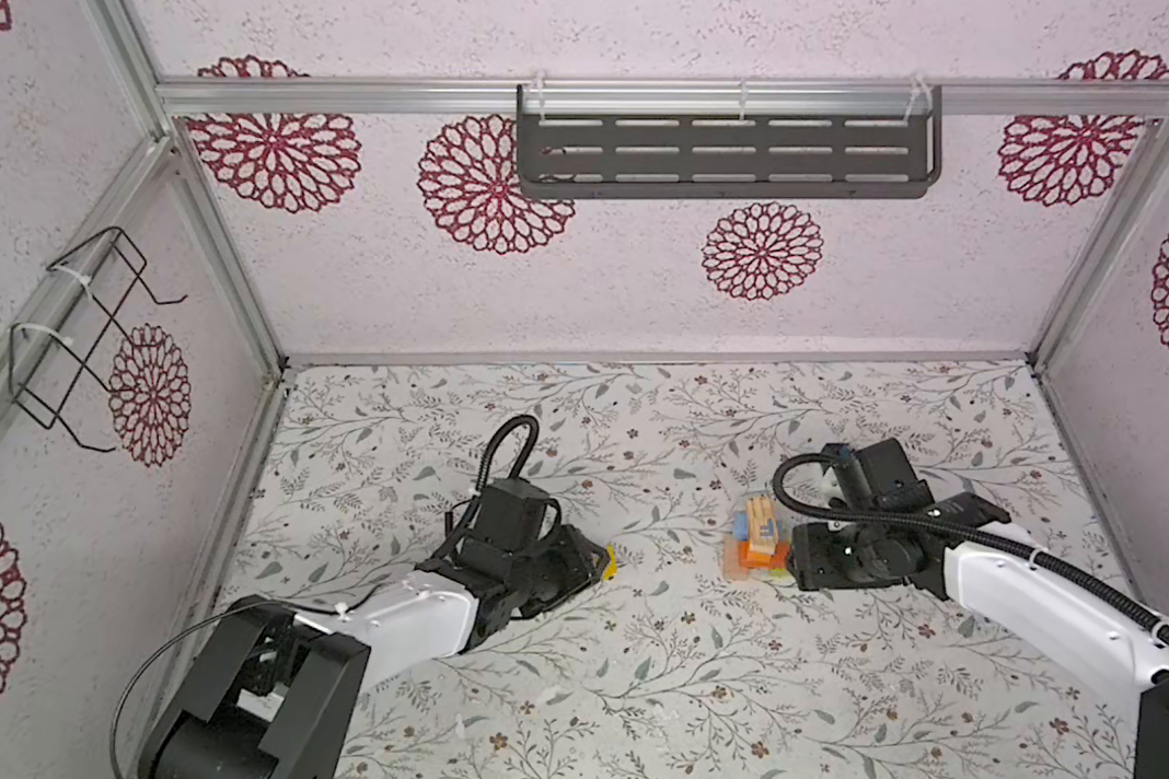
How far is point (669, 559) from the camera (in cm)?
102.1
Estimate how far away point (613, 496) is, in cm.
108.4
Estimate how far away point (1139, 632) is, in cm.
49.6
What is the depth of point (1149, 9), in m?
0.895
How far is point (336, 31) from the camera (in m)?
0.903
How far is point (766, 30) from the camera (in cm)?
91.1
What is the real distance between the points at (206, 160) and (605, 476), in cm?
64.4
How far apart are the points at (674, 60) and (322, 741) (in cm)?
80.1
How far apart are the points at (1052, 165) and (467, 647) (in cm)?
93.5
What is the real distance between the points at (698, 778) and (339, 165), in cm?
84.7
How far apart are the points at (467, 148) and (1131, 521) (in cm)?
100.5
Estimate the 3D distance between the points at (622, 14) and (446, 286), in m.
0.456
